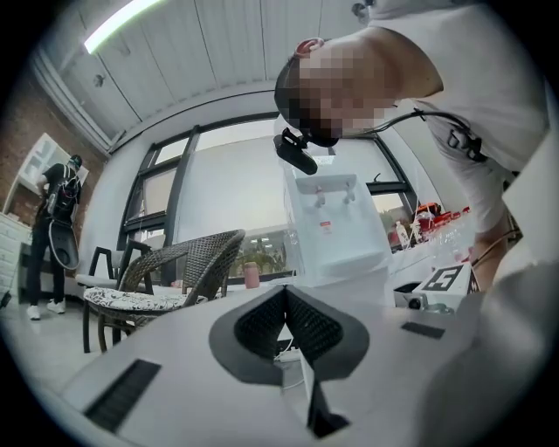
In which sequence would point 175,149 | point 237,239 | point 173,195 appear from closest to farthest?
point 237,239 < point 173,195 < point 175,149

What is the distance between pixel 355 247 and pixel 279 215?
2.661 ft

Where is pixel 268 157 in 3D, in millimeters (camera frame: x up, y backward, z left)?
(719, -1356, 152)

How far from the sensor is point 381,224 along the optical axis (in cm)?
38.7

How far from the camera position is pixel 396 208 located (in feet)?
4.031

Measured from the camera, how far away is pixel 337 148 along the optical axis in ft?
4.466

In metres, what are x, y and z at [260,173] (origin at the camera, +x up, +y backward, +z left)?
(0.508, -1.288, 0.221)

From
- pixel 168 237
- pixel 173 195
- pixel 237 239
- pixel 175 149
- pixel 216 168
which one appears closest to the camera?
pixel 237 239

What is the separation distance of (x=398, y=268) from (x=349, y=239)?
0.601 meters

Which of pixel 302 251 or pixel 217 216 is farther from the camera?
pixel 217 216

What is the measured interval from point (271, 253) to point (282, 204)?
1.450ft

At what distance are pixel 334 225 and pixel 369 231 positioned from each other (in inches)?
5.08

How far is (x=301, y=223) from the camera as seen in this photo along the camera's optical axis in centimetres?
39.0

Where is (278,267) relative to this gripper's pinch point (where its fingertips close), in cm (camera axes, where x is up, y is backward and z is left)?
(-29.9, -89.4, 4.1)

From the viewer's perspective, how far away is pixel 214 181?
50.05 inches

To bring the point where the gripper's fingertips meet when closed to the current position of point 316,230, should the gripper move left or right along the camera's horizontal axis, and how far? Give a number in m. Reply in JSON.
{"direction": "right", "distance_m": 0.101}

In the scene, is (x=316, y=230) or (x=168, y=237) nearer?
(x=316, y=230)

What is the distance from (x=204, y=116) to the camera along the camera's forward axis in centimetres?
146.3

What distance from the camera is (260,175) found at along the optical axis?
1.278 metres

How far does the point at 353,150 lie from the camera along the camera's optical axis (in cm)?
136.6

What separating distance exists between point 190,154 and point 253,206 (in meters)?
1.189

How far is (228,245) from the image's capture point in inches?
12.21

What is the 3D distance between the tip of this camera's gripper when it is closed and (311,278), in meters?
0.256

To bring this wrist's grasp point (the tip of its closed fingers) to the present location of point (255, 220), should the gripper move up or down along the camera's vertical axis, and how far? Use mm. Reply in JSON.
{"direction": "up", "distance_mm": 75}

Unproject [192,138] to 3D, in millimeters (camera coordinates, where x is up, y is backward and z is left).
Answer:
(1169, -1427, 1239)

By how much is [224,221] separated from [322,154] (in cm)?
95.7
